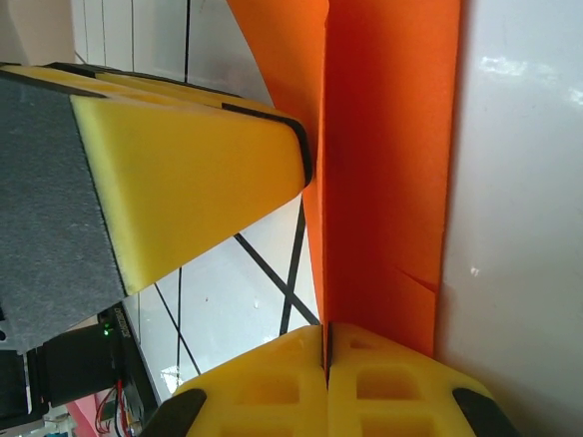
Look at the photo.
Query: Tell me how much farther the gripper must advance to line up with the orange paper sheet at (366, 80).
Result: About 0.015 m.
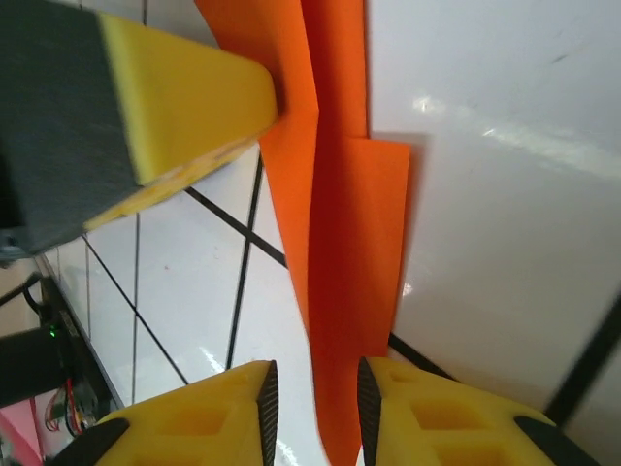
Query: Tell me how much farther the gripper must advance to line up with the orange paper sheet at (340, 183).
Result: About 0.026 m.
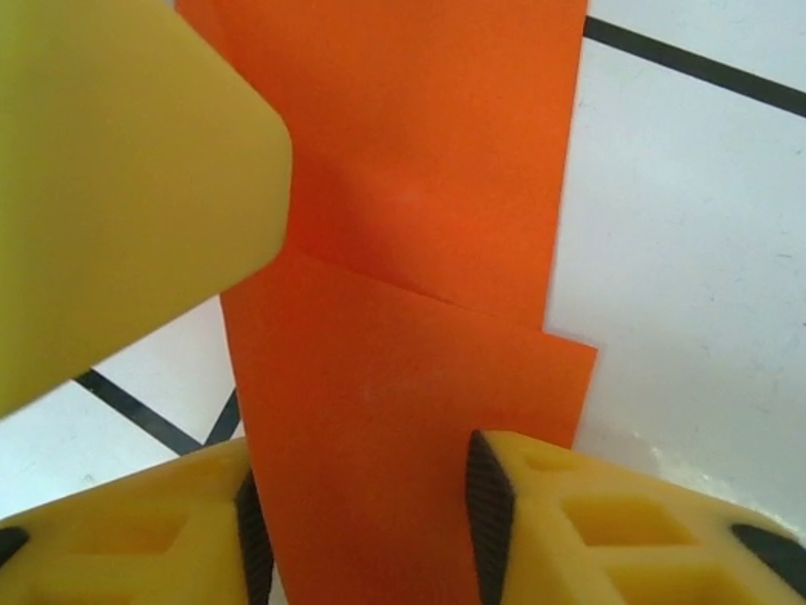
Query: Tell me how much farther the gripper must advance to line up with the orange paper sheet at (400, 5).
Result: About 0.054 m.
